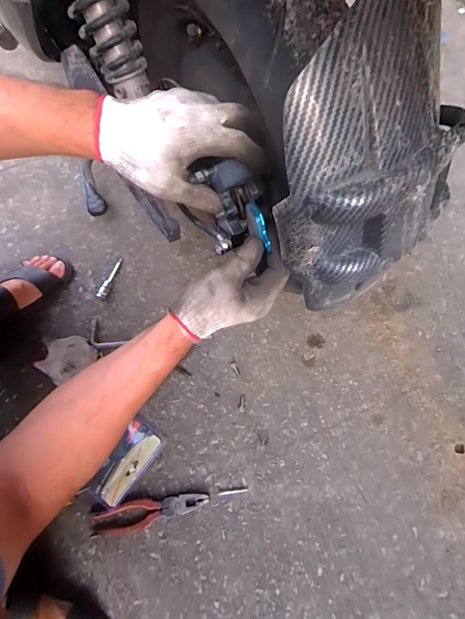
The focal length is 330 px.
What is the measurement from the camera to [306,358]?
2.083ft

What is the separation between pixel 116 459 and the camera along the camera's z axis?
579 mm

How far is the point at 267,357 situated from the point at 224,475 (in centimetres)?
22.0

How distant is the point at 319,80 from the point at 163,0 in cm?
26.0

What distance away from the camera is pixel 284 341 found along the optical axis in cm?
64.6

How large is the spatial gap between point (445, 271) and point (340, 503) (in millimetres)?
505

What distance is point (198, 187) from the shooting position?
32.4cm

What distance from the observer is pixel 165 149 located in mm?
290

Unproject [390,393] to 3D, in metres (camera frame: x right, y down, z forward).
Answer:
(0.295, 0.157, 0.615)

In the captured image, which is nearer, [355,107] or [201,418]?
[355,107]

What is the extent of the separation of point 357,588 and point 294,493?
0.539 ft

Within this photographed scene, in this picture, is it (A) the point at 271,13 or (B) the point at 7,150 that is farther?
(B) the point at 7,150

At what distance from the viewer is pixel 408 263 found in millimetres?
699

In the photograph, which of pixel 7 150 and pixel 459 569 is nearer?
pixel 7 150

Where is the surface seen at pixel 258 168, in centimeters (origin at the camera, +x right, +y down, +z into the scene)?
(2.6, -13.9, 32.3)

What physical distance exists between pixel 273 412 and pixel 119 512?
0.310m

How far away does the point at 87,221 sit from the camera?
76.6cm

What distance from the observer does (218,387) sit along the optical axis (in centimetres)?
62.3

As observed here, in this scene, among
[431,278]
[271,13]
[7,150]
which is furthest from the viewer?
[431,278]

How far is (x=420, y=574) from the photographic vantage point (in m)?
0.522

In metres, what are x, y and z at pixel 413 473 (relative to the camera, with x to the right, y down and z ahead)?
(0.312, 0.282, 0.570)

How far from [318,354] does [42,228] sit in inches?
26.71

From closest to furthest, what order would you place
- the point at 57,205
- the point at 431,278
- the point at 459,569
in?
the point at 459,569 → the point at 431,278 → the point at 57,205
